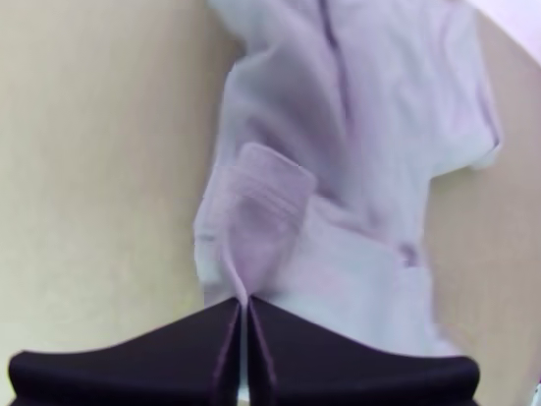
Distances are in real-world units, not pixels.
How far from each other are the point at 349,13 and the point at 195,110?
0.137 meters

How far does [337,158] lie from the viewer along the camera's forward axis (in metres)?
0.202

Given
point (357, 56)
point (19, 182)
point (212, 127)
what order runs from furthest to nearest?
1. point (357, 56)
2. point (212, 127)
3. point (19, 182)

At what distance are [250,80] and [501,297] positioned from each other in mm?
368

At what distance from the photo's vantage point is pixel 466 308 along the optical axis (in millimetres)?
288

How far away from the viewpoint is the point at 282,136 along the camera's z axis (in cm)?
18.9

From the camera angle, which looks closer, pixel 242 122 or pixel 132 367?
pixel 132 367

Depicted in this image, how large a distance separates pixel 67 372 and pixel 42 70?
18.3cm

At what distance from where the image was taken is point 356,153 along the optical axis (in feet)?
0.684

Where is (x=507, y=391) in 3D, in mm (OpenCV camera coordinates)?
(351, 266, 344)

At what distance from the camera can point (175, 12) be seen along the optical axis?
0.190m

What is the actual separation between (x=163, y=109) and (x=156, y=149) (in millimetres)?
24

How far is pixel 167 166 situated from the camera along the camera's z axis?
17.7 centimetres

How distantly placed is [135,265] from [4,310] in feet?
0.259

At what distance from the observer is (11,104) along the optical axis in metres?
0.141

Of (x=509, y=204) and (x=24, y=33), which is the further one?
(x=509, y=204)

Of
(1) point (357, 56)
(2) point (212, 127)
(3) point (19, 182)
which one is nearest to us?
(3) point (19, 182)

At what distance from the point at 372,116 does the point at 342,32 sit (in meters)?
0.063

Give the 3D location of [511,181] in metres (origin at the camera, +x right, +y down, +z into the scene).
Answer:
(0.315, -0.031, 0.361)

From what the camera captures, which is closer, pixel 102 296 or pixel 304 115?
pixel 102 296

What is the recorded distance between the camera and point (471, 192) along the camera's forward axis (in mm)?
307

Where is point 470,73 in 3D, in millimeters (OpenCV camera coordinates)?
(218, -141, 301)

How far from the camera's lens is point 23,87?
144 mm
